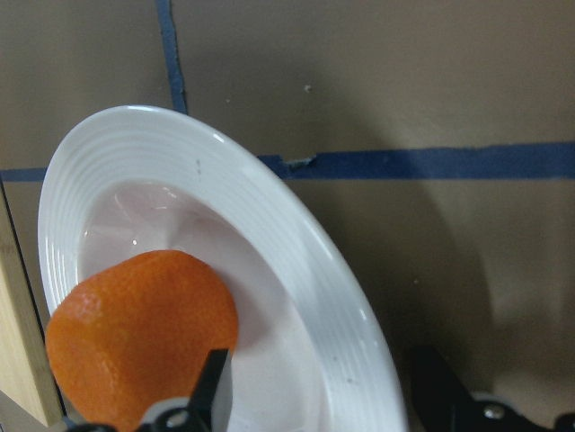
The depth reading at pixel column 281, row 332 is 18.0 centimetres.
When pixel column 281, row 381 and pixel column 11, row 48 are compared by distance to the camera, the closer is pixel column 281, row 381.
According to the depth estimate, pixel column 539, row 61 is 10.8 centimetres from the camera.
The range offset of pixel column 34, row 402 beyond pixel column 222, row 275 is 20.8 centimetres.
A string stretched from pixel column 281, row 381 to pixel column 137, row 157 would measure 11.6 centimetres.
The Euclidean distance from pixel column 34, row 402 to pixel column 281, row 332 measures 35.5 centimetres.
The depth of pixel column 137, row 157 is 16.9 centimetres.
